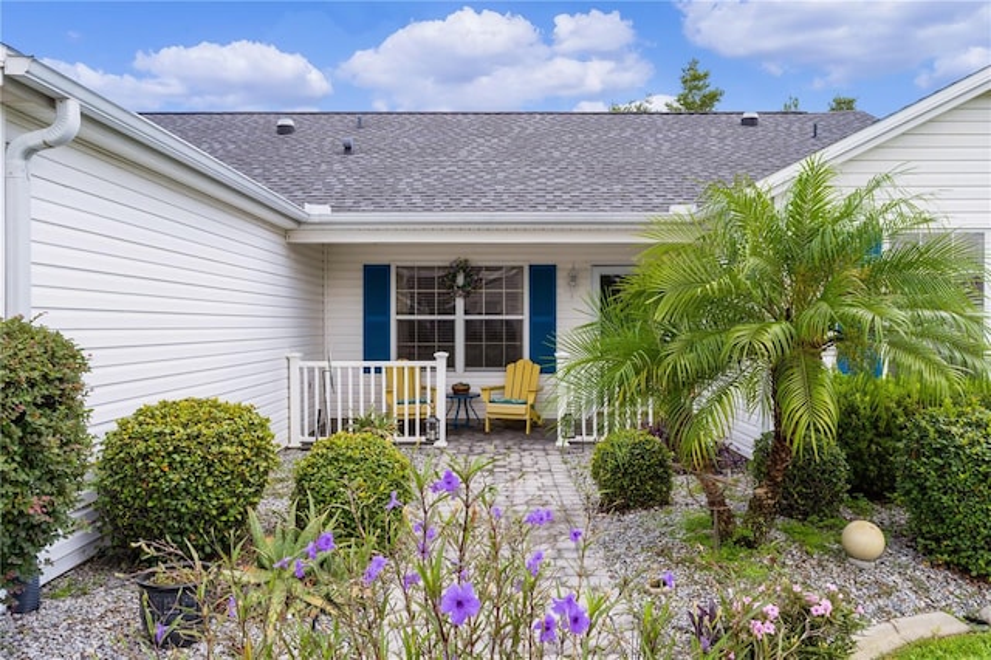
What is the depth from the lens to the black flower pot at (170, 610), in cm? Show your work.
Opposite edges: (158, 573), (158, 646)
Physical size across the view ≈ 33.7 cm
Size in the image = 646 - 573 = 73 px
Focal length ≈ 650 px
Depth = focal length × physical size / size in the image = 650 × 33.7 / 73 = 300.1 cm
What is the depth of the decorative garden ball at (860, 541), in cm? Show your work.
Opposite edges: (840, 541), (885, 541)
Physical size across the view ≈ 26.4 cm
Size in the image = 885 - 840 = 45 px
Depth = focal length × physical size / size in the image = 650 × 26.4 / 45 = 381.3 cm
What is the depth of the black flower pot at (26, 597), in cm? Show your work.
Opposite edges: (29, 578), (29, 613)
Physical size across the view ≈ 17.1 cm
Size in the image = 613 - 578 = 35 px
Depth = focal length × physical size / size in the image = 650 × 17.1 / 35 = 317.6 cm
